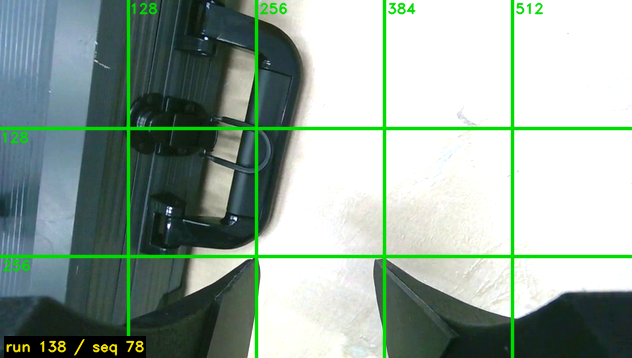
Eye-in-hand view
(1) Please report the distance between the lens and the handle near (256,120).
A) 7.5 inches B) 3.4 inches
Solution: A
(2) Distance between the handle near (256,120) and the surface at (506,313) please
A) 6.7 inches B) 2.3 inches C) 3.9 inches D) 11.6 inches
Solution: A
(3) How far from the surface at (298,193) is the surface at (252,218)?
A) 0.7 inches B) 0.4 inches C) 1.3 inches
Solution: C
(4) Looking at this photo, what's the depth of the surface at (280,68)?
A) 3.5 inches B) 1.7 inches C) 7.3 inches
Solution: C
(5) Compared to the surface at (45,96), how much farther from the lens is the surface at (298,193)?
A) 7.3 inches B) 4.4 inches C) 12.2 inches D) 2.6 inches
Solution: D
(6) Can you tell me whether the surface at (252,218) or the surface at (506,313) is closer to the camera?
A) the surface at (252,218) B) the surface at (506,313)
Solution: B
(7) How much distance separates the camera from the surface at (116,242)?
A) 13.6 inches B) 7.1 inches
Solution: B
